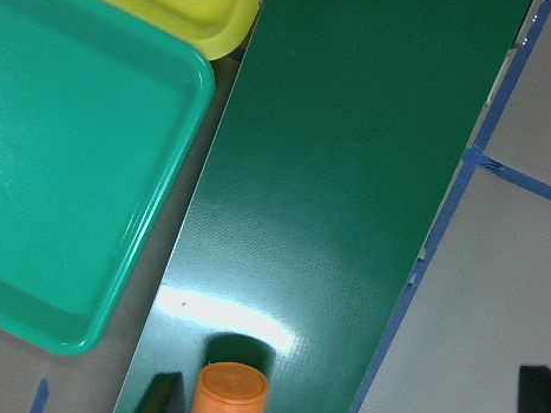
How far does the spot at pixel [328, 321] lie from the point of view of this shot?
36.4 cm
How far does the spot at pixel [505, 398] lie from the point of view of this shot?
44.4 cm
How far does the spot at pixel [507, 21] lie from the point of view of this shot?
31.8 cm
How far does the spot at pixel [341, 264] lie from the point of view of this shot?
35.5 cm
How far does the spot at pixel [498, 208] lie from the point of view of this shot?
41.4 cm
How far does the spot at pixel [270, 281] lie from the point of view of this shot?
36.1 cm
